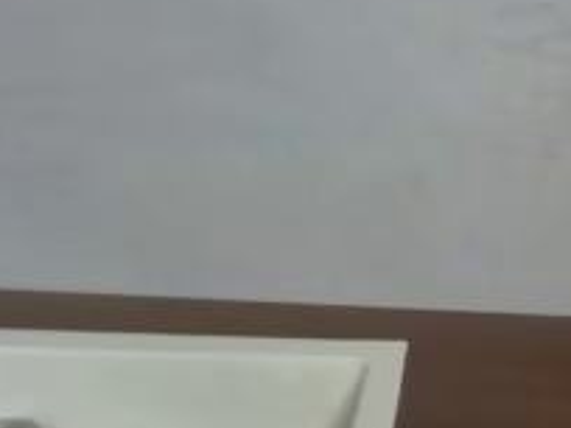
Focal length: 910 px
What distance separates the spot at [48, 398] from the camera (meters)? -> 0.50 m
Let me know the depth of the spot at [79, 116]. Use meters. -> 0.65 m
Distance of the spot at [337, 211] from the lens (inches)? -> 25 in
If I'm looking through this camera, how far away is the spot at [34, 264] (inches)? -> 28 in
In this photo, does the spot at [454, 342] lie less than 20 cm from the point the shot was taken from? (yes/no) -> no
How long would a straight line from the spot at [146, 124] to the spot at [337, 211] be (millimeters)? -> 137 mm
